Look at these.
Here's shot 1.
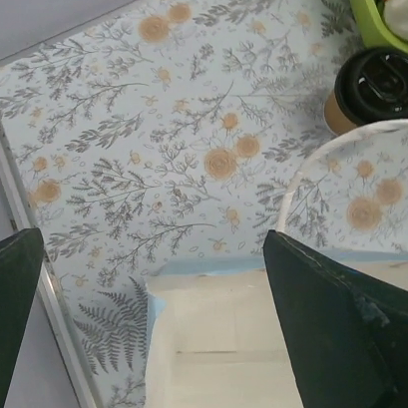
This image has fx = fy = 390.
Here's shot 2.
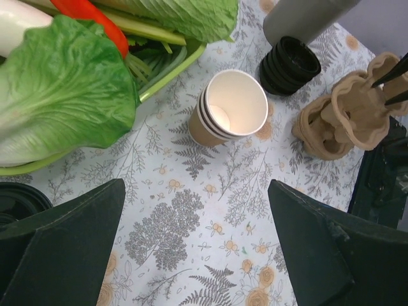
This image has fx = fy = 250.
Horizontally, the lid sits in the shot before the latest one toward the right.
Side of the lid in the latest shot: left.
